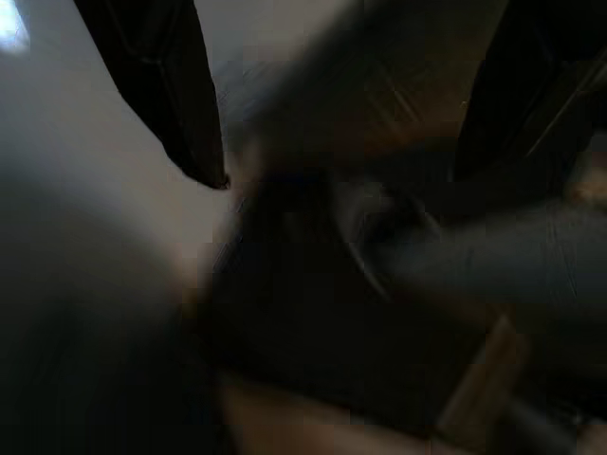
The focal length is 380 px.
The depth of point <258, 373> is 82.6 centimeters.
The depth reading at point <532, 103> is 7.4 centimeters.
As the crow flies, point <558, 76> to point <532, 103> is 0.6 centimeters.
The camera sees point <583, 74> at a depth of 6.7 centimeters.
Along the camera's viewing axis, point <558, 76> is 6.8 centimeters out.
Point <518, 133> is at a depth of 8.2 centimeters.
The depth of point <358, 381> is 88.5 centimeters.
